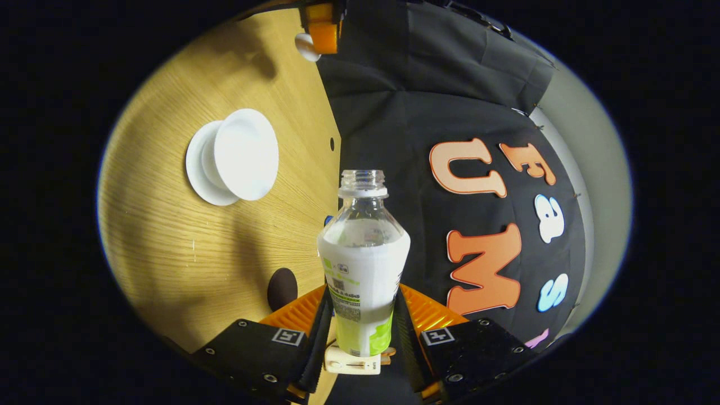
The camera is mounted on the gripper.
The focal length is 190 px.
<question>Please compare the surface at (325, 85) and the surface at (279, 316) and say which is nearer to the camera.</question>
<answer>the surface at (279, 316)</answer>
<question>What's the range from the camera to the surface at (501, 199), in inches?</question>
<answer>approximately 20.5 inches</answer>
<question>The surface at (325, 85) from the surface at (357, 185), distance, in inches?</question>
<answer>approximately 33.6 inches</answer>
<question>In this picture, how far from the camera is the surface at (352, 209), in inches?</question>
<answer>approximately 4.0 inches</answer>
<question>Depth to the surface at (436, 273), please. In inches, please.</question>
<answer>approximately 19.2 inches</answer>
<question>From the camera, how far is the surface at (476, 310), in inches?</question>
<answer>approximately 15.8 inches</answer>
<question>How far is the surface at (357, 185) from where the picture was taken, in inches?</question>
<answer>approximately 3.9 inches</answer>
